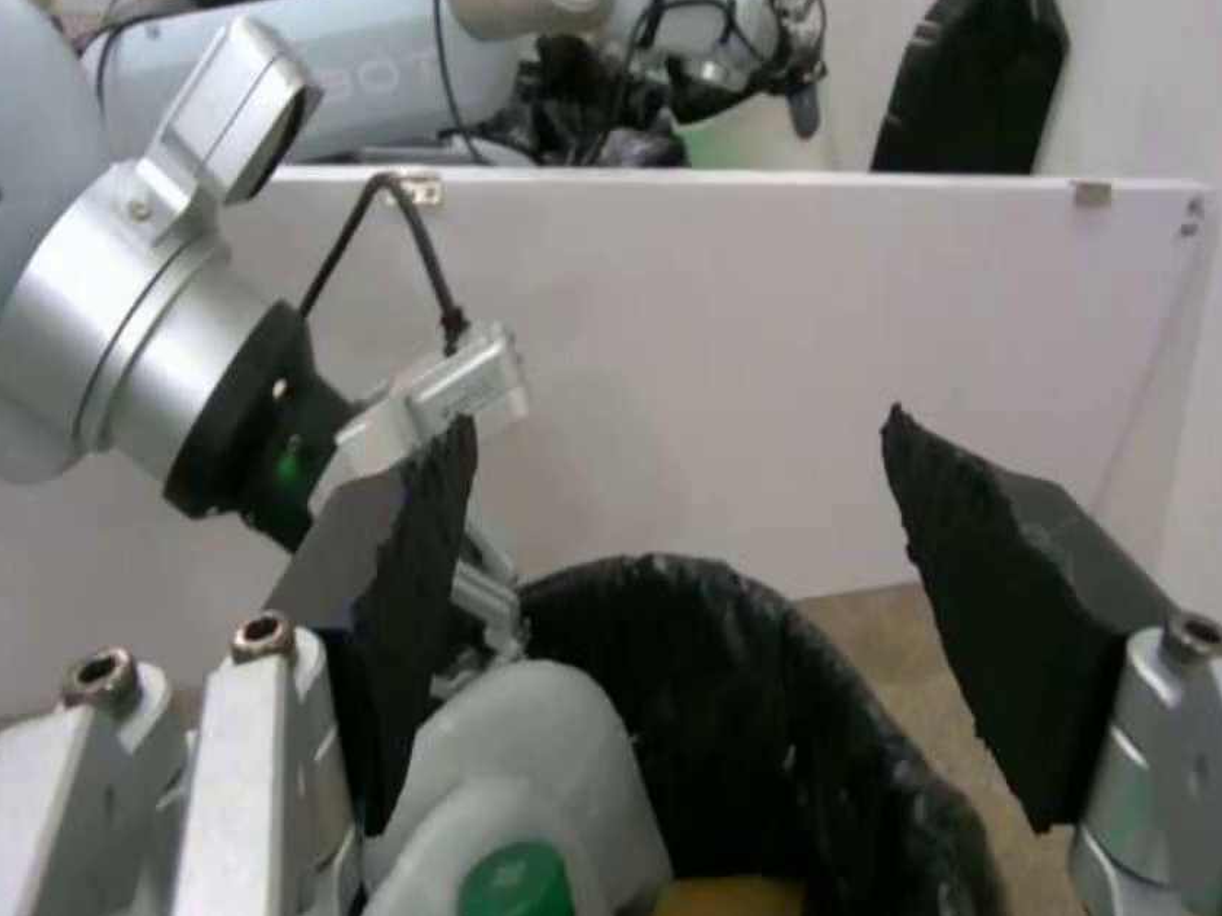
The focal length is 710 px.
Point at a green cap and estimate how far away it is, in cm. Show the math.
Pixel: (517, 886)
Edges: (460, 887), (568, 885)
Size in pixels = √((568 − 460)² + (887 − 885)²) = 108 px
Real size ≈ 3.9 cm
Depth = focal length × real size ÷ size in pixels = 710 × 3.9 ÷ 108 = 25.6 cm
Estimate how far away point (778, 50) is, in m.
0.86
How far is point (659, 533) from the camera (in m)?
0.77
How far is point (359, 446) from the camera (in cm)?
25.6
